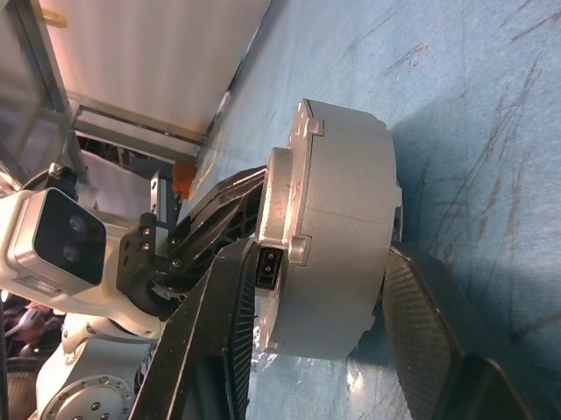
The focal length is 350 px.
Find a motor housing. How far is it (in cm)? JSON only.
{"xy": [337, 237], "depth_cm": 9.3}
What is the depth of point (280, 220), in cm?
10.2
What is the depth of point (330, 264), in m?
0.093
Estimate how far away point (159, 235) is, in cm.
17.8
